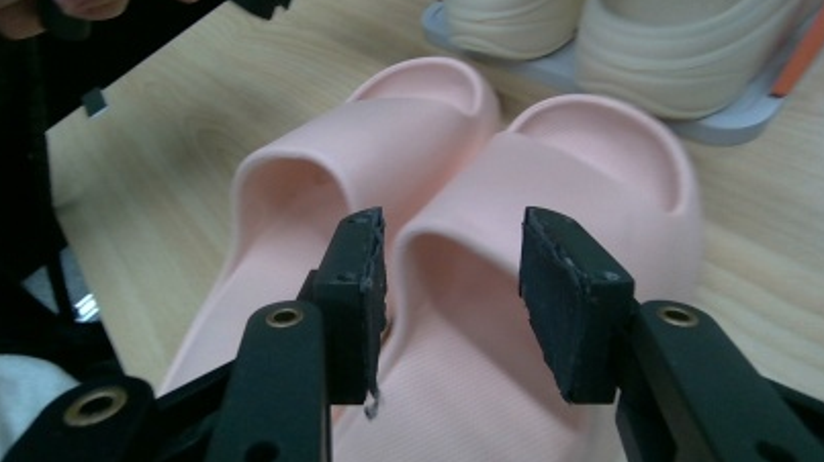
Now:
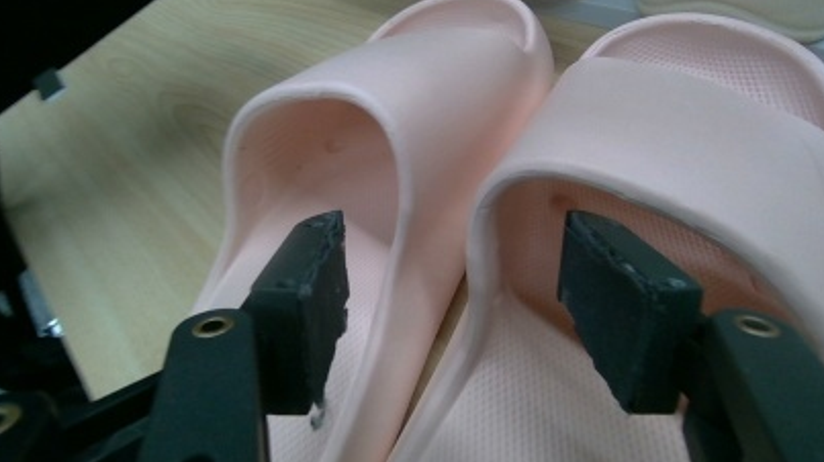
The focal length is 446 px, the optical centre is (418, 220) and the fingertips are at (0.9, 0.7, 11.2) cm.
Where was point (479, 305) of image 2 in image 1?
[403, 317]
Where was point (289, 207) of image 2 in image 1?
[282, 229]
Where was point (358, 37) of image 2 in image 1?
[352, 80]
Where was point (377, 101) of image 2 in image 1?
[338, 166]
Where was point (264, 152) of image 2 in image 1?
[263, 186]
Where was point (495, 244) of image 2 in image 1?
[415, 272]
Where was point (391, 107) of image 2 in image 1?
[347, 170]
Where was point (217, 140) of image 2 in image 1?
[231, 164]
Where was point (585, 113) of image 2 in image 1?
[483, 182]
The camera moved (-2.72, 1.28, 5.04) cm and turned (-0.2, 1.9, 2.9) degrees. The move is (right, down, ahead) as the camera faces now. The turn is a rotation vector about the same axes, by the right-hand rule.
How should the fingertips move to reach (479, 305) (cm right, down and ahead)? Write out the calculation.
Match in image 1: (403, 317)
Lens distortion: small
Corrected for the turn = (403, 317) rotated by (0.2, -1.9, -2.9) degrees = (393, 317)
Shift in x = 393 - 479 = -86 px
Pixels from centre = 393 - 418 = -25 px
Depth = (focal length × move right - pixels from centre × move ahead) / shift = (446 × (-2.72) - (-25) × 5.04) / (-86) = (-1213.12 - (-126)) / (-86) = -1087.12 / (-86) = 12.6 cm
Right of the camera = (x - centre x) × depth / focal length = (479 - 418) × 12.6 / 446 = 1.7 cm
Down from the camera = (y - centre y) × depth / focal length = (305 - 220) × 12.6 / 446 = 2.4 cm
Offset = (right, down, depth) - fingertips = (1.7, 2.4, 12.6) - (0.9, 0.7, 11.2) = (0.8, 1.7, 1.4) cm
Between the fingers? no
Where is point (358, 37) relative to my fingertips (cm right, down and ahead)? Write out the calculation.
Match in image 1: (352, 80)
Lens distortion: small
Corrected for the turn = (352, 80) rotated by (0.2, -1.9, -2.9) degrees = (330, 81)
Shift in y = 81 - 37 = 44 px
Pixels from centre = 81 - 220 = -139 px
Depth = (focal length × move down - pixels from centre × move ahead) / shift = (446 × 1.28 - (-139) × 5.04) / 44 = (570.88 - (-700.56)) / 44 = 1271.44 / 44 = 28.9 cm
Right of the camera = (x - centre x) × depth / focal length = (358 - 418) × 28.9 / 446 = -3.9 cm
Down from the camera = (y - centre y) × depth / focal length = (37 - 220) × 28.9 / 446 = -11.9 cm
Offset = (right, down, depth) - fingertips = (-3.9, -11.9, 28.9) - (0.9, 0.7, 11.2) = (-4.8, -12.6, 17.7) cm
Between the fingers? no
